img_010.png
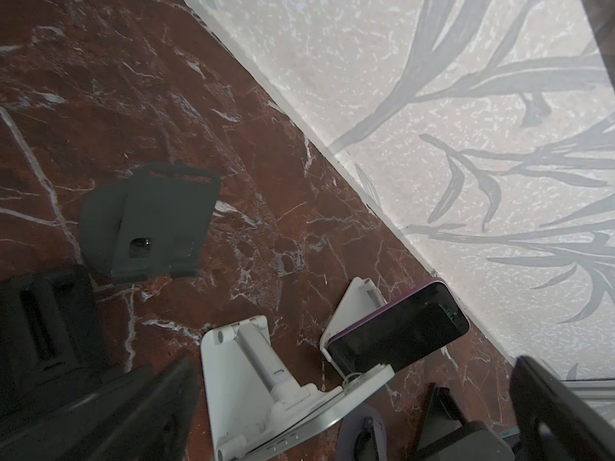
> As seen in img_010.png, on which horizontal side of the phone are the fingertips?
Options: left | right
left
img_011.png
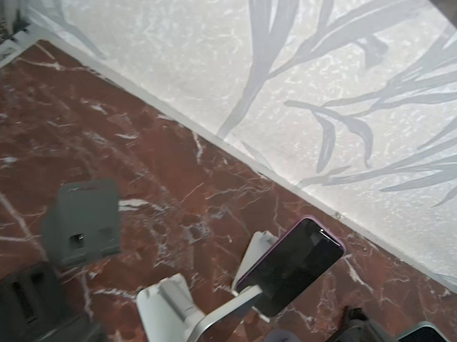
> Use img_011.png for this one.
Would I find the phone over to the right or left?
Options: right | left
right
